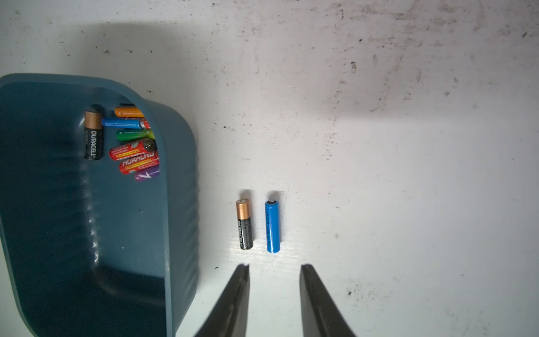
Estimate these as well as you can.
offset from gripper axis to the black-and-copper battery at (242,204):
Left 1.1 inches, down 1.0 inches.
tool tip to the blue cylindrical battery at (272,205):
3.5 inches.
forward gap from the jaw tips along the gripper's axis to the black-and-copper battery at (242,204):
3.5 inches.
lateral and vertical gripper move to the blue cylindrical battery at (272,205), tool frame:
Right 0.1 inches, down 0.9 inches.
